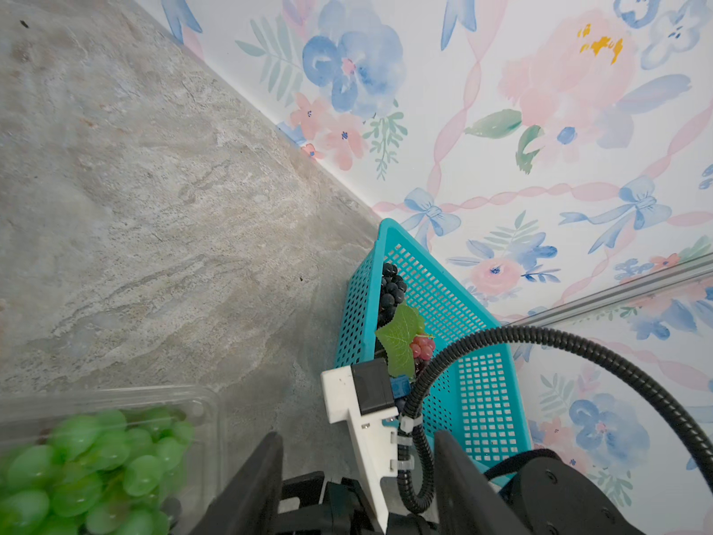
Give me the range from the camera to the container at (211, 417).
10.4 inches
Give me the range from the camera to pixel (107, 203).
10.9 inches
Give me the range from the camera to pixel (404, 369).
12.5 inches
